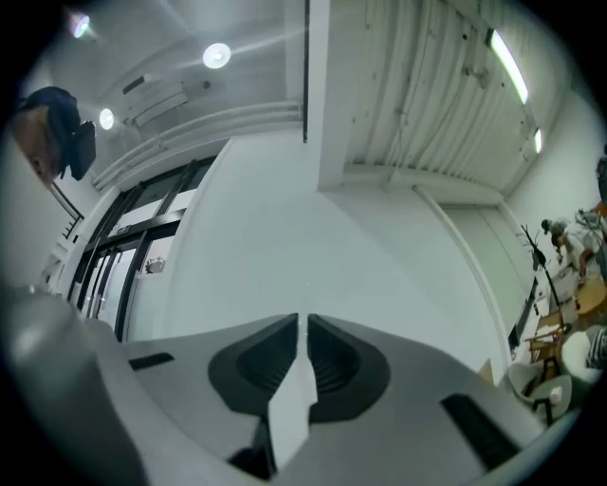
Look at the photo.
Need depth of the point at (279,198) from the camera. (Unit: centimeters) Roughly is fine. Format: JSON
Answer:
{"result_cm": 108}
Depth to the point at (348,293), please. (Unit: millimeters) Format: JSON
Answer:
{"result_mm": 688}
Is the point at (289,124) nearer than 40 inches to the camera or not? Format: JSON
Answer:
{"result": false}
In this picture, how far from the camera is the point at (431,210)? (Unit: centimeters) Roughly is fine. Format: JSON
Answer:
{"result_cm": 113}
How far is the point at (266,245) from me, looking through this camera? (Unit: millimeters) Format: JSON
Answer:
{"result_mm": 834}
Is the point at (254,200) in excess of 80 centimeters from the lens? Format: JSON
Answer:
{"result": true}
